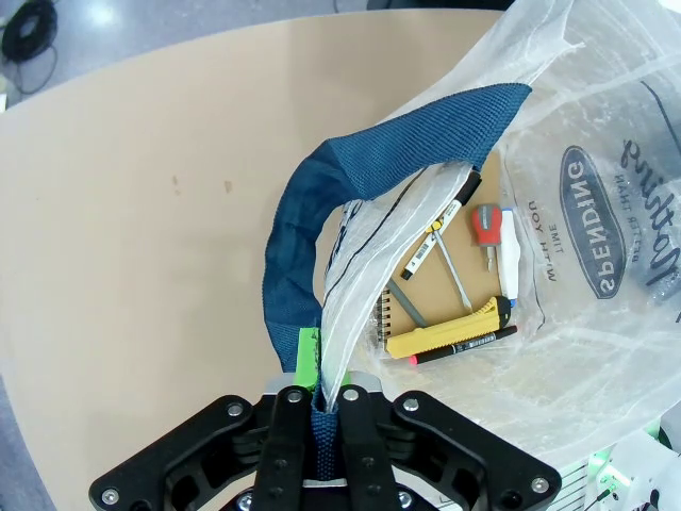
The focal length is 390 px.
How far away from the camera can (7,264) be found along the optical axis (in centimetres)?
35.3

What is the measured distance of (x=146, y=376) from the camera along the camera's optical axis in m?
0.374

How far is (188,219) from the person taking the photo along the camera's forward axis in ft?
1.247

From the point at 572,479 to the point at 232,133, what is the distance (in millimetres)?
858

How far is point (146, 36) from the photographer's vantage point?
98.9 cm

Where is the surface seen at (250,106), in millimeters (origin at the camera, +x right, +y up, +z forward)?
(-97, 166, 386)

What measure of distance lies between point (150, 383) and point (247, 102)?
1.066 feet

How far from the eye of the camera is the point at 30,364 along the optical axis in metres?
0.356

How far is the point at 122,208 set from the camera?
0.372m

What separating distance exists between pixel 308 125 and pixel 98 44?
1137mm

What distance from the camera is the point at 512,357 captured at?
0.358 m

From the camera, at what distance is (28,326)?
35.6cm

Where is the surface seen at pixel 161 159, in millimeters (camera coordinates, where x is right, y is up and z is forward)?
(-194, 110, 377)

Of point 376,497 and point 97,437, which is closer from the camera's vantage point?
point 376,497

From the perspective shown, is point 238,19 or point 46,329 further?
point 238,19

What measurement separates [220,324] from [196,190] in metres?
0.142

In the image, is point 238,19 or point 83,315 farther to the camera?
point 238,19
